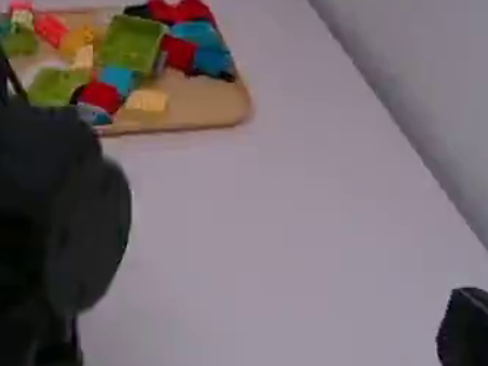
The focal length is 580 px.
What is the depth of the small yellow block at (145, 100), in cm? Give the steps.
Real span ≈ 4.3 cm
Edges: (128, 97), (167, 105)
Apparent span = √((167 − 128)² + (105 − 97)²) = 40 px
Distance from the camera = focal length × real span ÷ apparent span = 580 × 4.3 ÷ 40 = 62.4 cm
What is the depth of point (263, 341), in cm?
42.2
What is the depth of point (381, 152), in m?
0.59
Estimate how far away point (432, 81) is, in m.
0.59
